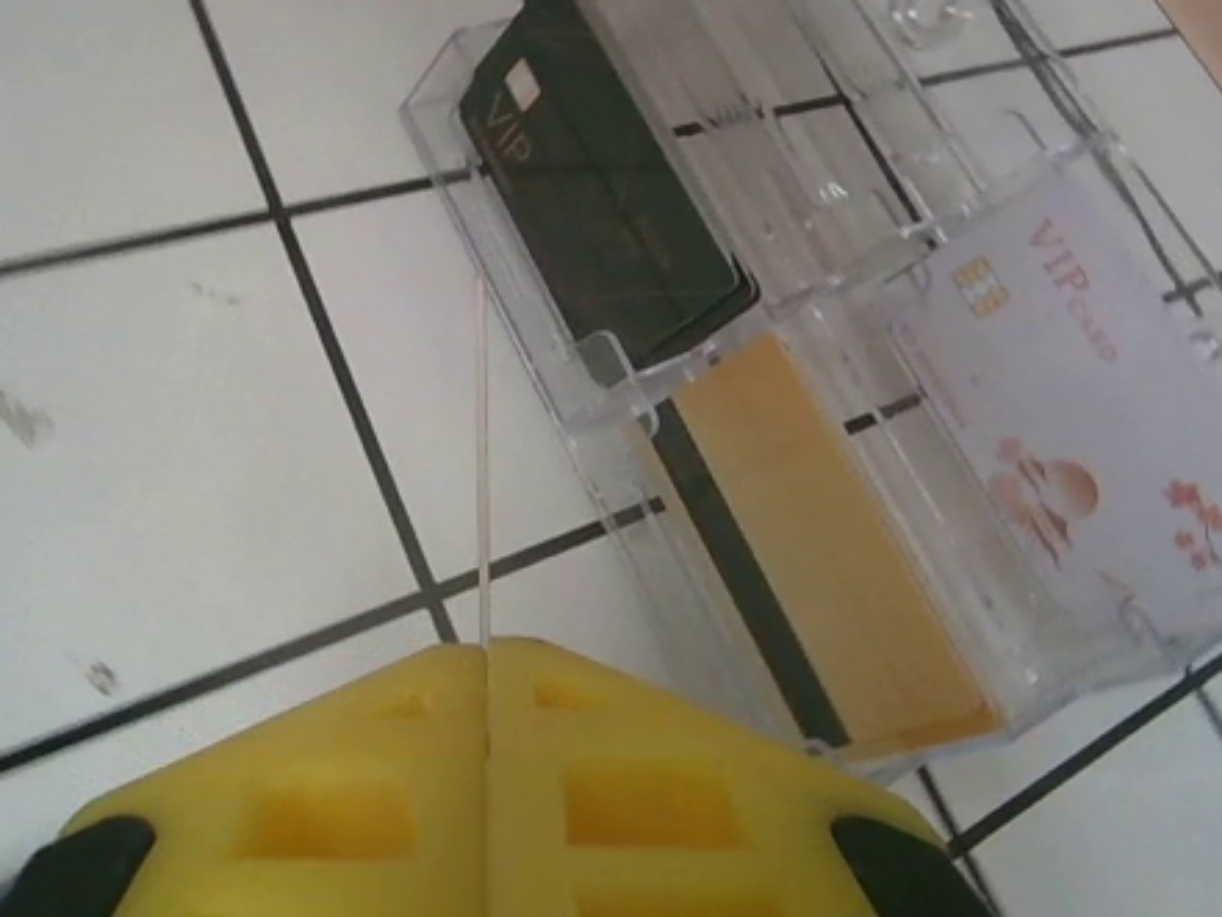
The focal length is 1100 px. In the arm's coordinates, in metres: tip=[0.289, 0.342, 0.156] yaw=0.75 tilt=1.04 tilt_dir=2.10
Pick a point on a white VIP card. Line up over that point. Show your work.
White VIP card: pixel (1104, 430)
Where the gripper would land: (235, 848)
Gap right in the image ≈ 0.157 m
Gap up in the image ≈ 0.071 m
Image right, in the arm's axes = (cos(yaw), sin(yaw)) = (cos(0.75), sin(0.75)) = (0.732, 0.682)
Image up, in the arm's axes = (-sin(yaw), cos(yaw)) = (-0.682, 0.732)
Move = gap right · image right + gap up · image up = 0.157 · (0.732, 0.682) + 0.071 · (-0.682, 0.732) = (0.067, 0.159) m
New position = tip + move = (0.289, 0.342) + (0.067, 0.159) = (0.356, 0.501) m
Length of the move = √(0.067² + 0.159²) = 0.173 m
Already lined up (within 0.02 m)? 0.173 ≥ 0.02, so no
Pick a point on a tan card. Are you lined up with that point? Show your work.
Tan card: pixel (813, 527)
Where the gripper would land: (235, 848)
Gap right in the image ≈ 0.111 m
Gap up in the image ≈ 0.059 m
Image right, in the arm's axes = (cos(yaw), sin(yaw)) = (cos(0.75), sin(0.75)) = (0.732, 0.682)
Image up, in the arm's axes = (-sin(yaw), cos(yaw)) = (-0.682, 0.732)
Move = gap right · image right + gap up · image up = 0.111 · (0.732, 0.682) + 0.059 · (-0.682, 0.732) = (0.041, 0.119) m
New position = tip + move = (0.289, 0.342) + (0.041, 0.119) = (0.330, 0.461) m
Length of the move = √(0.041² + 0.119²) = 0.126 m
Lined up (within 0.02 m)? 0.126 ≥ 0.02, so no
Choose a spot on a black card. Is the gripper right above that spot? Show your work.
Black card: pixel (605, 195)
Where the gripper would land: (235, 848)
Gap right in the image ≈ 0.069 m
Gap up in the image ≈ 0.139 m
Image right, in the arm's axes = (cos(yaw), sin(yaw)) = (cos(0.75), sin(0.75)) = (0.732, 0.682)
Image up, in the arm's axes = (-sin(yaw), cos(yaw)) = (-0.682, 0.732)
Move = gap right · image right + gap up · image up = 0.069 · (0.732, 0.682) + 0.139 · (-0.682, 0.732) = (-0.044, 0.149) m
New position = tip + move = (0.289, 0.342) + (-0.044, 0.149) = (0.245, 0.491) m
Length of the move = √((-0.044)² + 0.149²) = 0.155 m
Lined up (within 0.02 m)? 0.155 ≥ 0.02, so no
